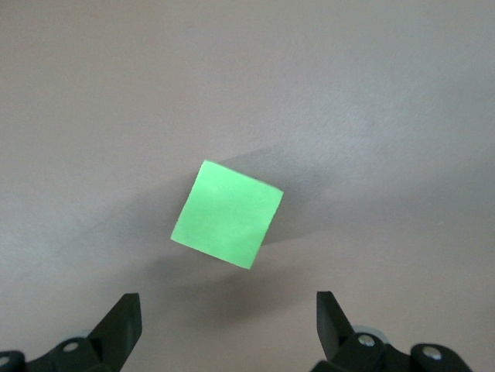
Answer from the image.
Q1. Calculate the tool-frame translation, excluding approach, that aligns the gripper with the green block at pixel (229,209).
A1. Left: 0.002 metres, up: 0.040 metres

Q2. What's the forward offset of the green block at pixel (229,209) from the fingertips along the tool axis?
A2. Around 0.044 metres

